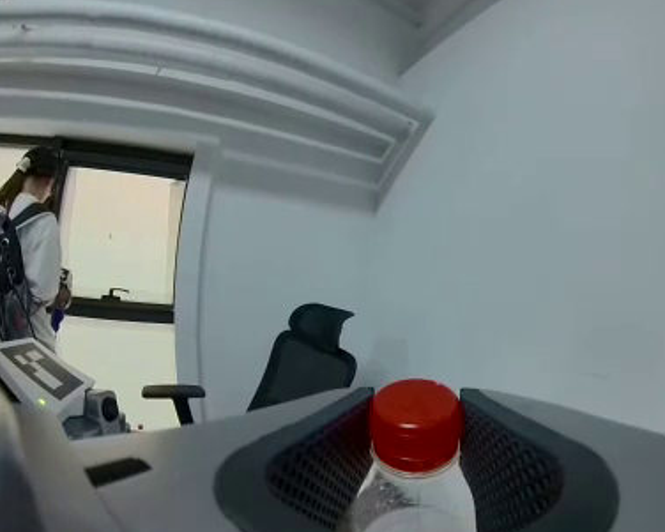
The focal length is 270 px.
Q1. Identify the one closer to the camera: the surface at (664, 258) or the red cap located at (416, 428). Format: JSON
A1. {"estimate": "red cap located at (416, 428)"}

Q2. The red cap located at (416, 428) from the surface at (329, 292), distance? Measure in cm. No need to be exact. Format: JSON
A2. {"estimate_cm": 146}

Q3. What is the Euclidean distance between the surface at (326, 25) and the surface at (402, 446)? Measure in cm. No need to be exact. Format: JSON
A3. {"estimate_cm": 203}

